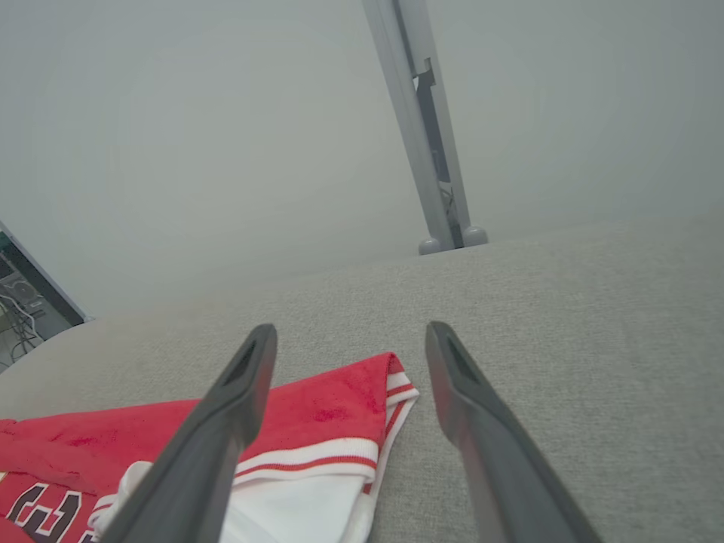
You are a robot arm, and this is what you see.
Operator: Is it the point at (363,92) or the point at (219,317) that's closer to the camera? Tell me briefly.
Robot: The point at (219,317).
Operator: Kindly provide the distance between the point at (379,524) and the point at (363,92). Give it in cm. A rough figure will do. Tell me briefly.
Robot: I get 56 centimetres.
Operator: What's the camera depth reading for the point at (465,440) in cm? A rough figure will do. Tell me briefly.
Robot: About 8 centimetres.
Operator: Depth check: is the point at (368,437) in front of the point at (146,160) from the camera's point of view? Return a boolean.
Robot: true
